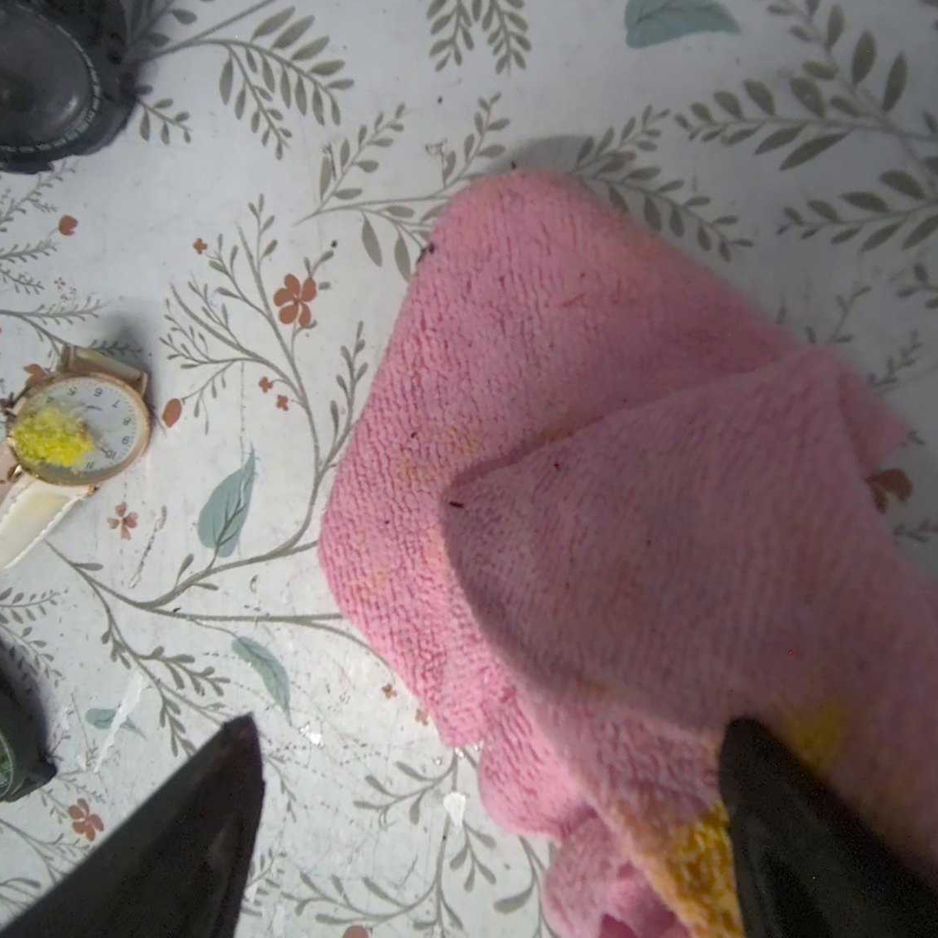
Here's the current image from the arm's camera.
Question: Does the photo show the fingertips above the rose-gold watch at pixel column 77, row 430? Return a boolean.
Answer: False.

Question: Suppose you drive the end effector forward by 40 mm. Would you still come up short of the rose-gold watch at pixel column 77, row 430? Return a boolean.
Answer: True

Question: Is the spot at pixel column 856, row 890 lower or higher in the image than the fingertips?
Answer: Lower.

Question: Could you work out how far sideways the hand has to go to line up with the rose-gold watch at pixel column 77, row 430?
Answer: Left by 4.5 in.

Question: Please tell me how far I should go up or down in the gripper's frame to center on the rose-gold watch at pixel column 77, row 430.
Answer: Up by 0.9 in.

